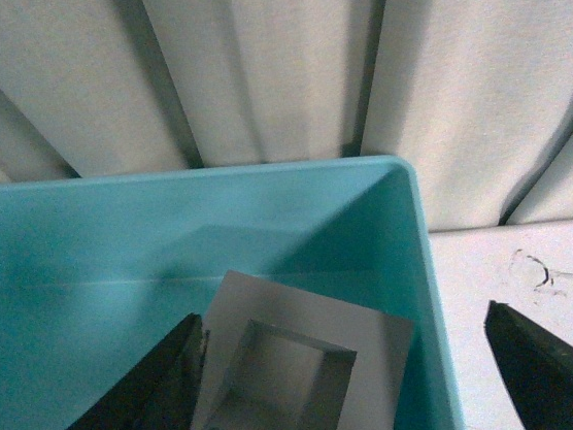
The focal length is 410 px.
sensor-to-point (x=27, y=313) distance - 30.1 cm
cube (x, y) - (x=294, y=387)
